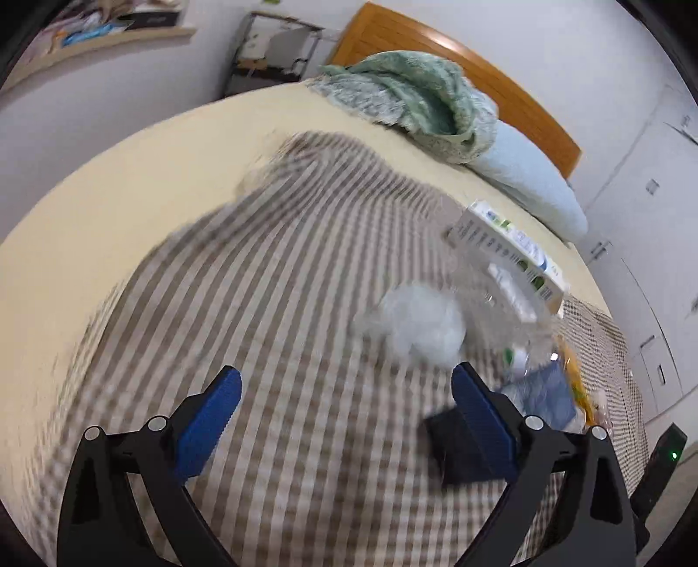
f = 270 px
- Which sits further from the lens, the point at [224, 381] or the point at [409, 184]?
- It's the point at [409, 184].
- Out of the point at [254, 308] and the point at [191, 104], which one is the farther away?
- Probably the point at [191, 104].
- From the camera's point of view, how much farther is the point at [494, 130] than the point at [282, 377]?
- 486 millimeters behind.
